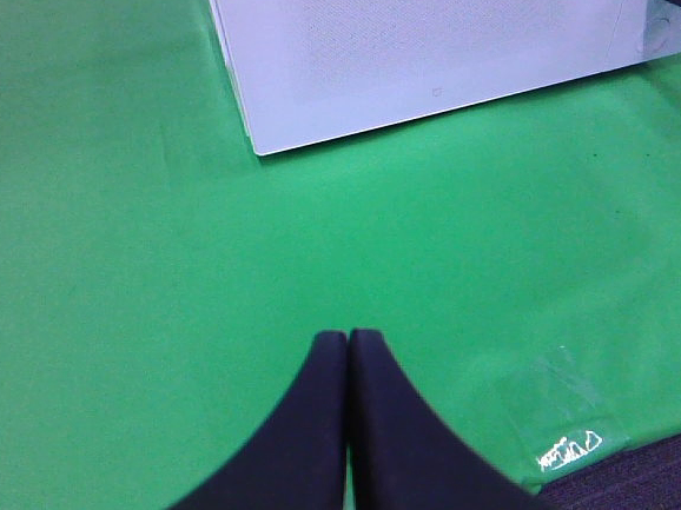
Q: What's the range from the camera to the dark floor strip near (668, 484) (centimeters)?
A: 35.6
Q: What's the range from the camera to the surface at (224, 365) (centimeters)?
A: 43.1
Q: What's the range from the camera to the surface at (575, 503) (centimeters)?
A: 35.4
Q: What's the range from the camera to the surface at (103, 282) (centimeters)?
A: 49.0
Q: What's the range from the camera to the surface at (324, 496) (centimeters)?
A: 6.6
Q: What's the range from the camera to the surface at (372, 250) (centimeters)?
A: 48.6
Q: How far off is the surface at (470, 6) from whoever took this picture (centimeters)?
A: 48.3
